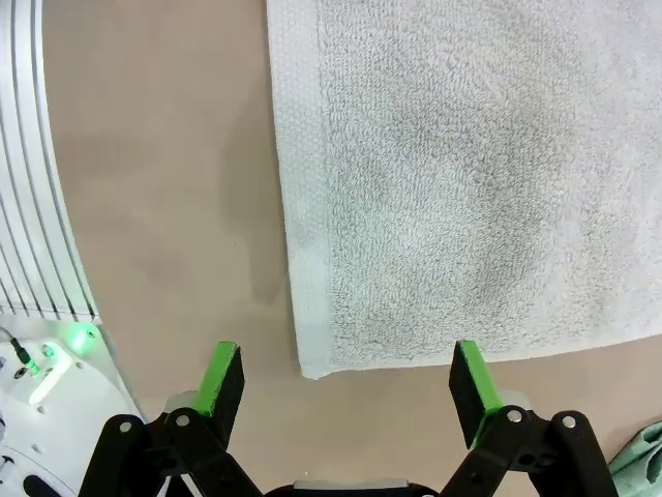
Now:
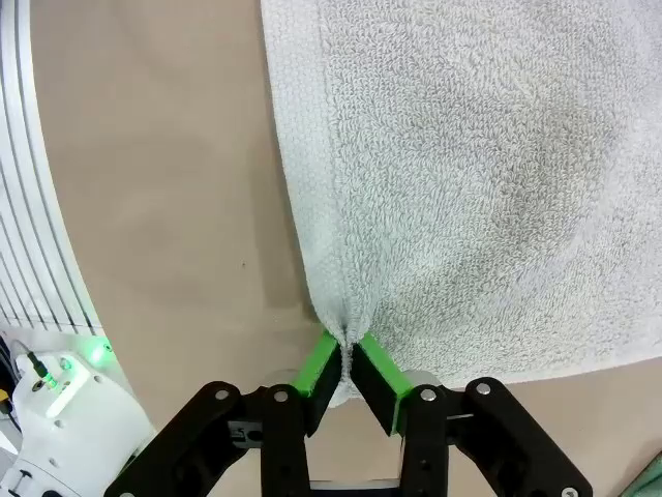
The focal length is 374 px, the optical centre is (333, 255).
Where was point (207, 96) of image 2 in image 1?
[213, 85]
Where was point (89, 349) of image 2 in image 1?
[71, 336]
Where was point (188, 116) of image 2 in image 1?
[195, 102]
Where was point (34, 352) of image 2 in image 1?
[17, 339]
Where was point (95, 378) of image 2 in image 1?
[77, 364]
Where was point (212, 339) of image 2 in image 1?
[203, 313]
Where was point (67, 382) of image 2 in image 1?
[50, 369]
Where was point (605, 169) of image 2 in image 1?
[566, 162]
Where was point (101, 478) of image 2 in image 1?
[82, 464]
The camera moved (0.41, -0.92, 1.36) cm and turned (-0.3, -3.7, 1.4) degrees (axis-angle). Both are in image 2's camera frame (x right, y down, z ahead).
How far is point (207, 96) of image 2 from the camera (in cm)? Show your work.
In image 1: (213, 85)
Lens distortion: too large to triangulate
Estimated depth ≈ 11.0 cm
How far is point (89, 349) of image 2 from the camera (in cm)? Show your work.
In image 1: (71, 336)
Lens distortion: too large to triangulate
Estimated depth ≈ 35.1 cm
